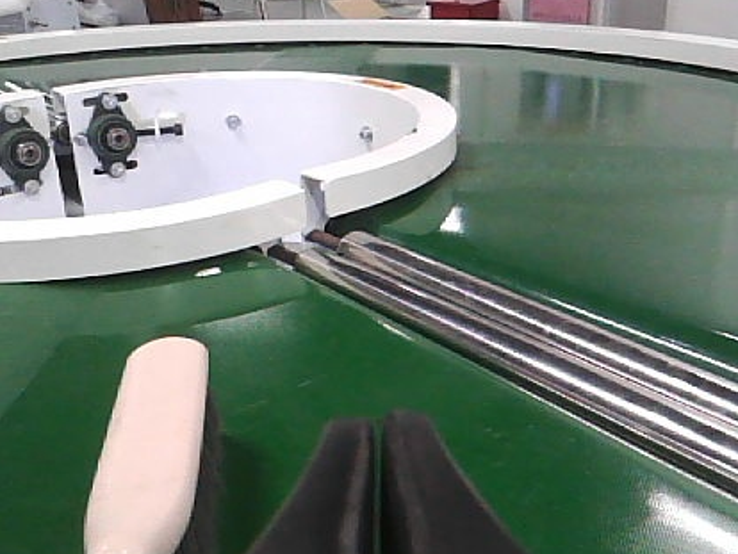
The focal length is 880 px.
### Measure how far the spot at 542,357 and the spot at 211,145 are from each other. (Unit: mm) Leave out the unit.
754

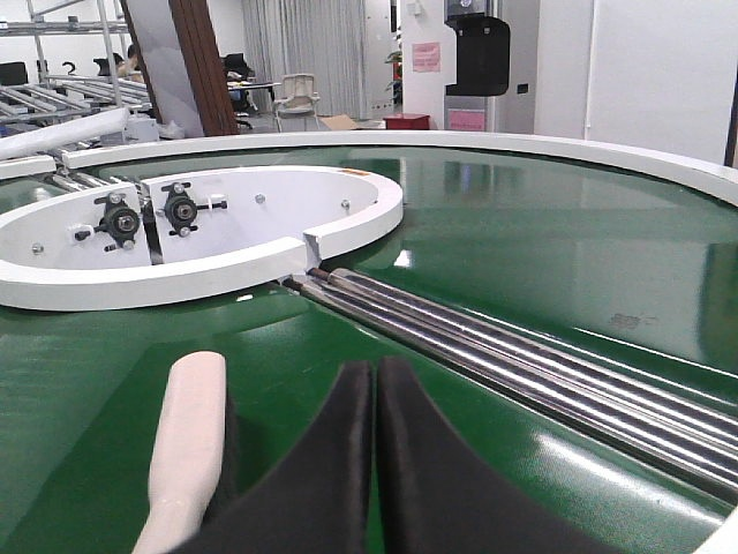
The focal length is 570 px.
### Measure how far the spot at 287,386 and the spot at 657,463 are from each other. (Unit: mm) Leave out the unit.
269

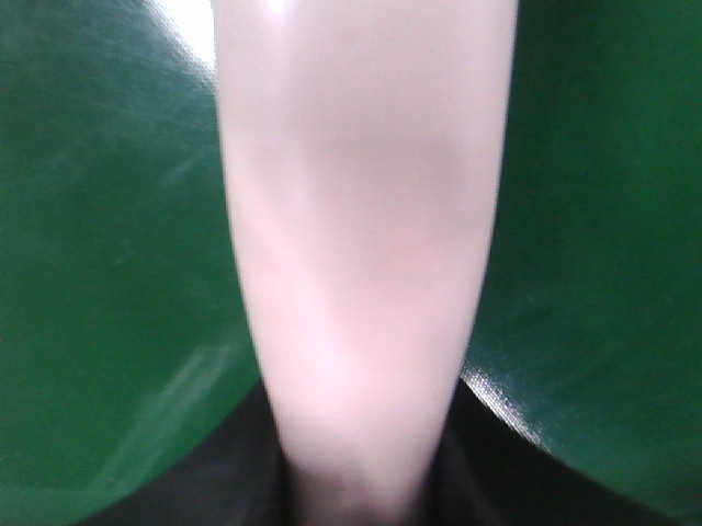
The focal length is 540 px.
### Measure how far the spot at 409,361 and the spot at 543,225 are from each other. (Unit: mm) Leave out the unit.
101

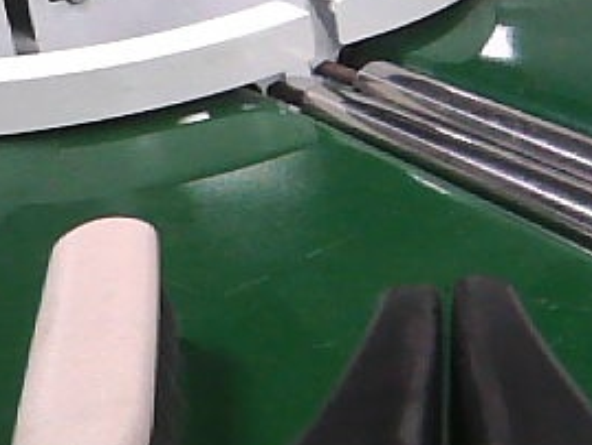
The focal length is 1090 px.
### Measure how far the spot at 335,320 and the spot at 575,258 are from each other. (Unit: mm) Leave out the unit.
107

